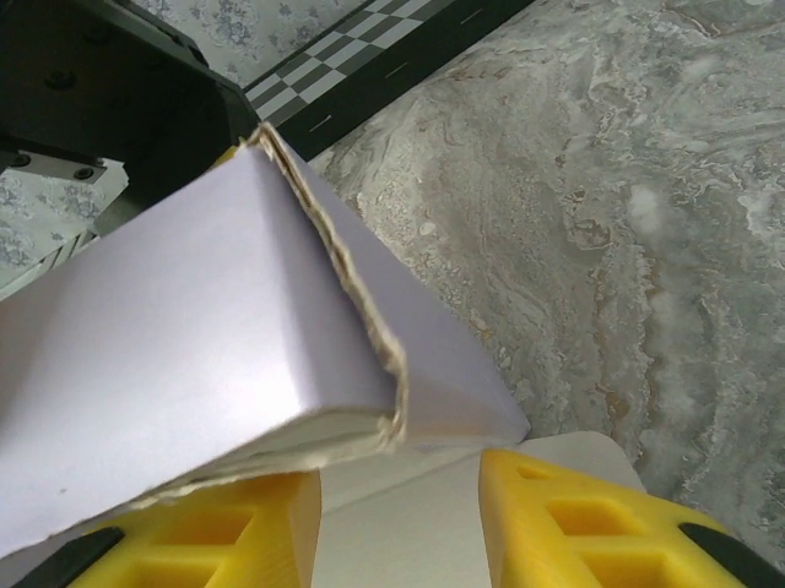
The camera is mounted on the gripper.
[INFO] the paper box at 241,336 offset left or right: Left 0.8 inches.
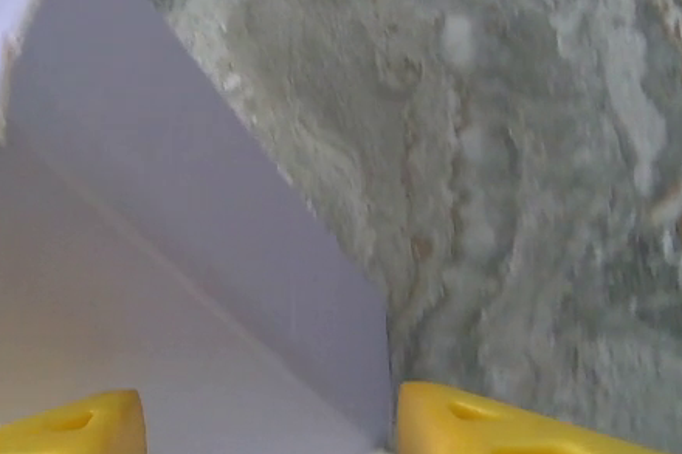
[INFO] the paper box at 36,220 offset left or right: Left 1.2 inches.
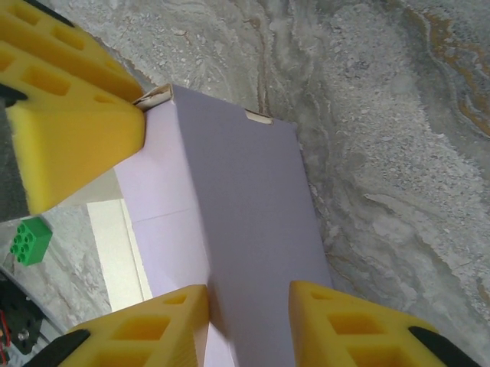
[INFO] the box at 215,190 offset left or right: Left 0.4 inches.
